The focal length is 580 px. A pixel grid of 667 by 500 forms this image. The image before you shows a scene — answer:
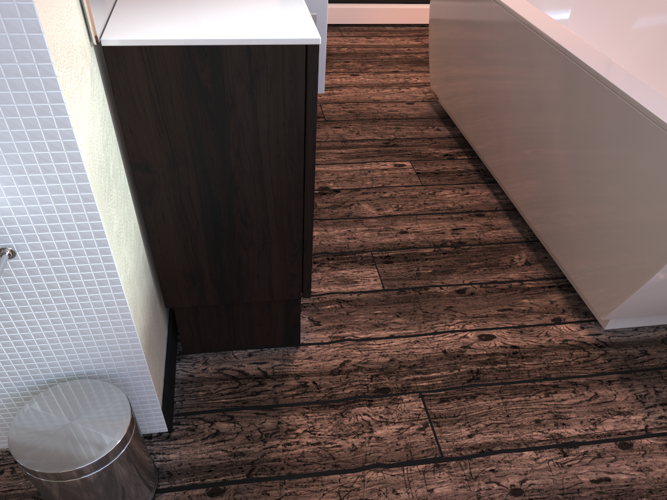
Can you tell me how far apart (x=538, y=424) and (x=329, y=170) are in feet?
4.41

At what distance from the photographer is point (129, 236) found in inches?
44.4

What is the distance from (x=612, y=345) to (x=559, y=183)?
0.51m

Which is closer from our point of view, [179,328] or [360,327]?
[179,328]

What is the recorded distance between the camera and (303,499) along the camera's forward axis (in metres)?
1.30

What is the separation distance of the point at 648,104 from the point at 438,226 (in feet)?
2.84

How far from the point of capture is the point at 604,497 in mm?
1334

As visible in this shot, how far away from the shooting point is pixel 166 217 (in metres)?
1.23

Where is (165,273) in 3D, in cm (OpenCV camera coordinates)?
(-39, 0, 134)

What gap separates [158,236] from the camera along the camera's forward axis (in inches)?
49.5

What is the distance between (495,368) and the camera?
160 cm

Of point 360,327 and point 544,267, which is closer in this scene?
point 360,327

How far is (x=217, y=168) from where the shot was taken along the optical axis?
1159 millimetres

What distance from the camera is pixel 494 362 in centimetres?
162

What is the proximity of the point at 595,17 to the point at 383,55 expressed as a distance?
1271 mm

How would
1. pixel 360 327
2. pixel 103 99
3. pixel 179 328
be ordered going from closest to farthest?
pixel 103 99 → pixel 179 328 → pixel 360 327

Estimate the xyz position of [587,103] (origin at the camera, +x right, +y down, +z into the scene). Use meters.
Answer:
(0.69, -0.46, 1.57)

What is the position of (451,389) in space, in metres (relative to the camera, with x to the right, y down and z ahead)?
(0.31, 0.31, 1.54)

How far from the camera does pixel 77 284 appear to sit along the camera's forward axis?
1007 millimetres

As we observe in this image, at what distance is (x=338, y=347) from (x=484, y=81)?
125cm

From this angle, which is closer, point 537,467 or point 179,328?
point 537,467

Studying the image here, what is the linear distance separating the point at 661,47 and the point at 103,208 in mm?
2235

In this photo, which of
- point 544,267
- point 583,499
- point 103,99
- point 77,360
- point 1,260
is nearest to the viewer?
point 1,260
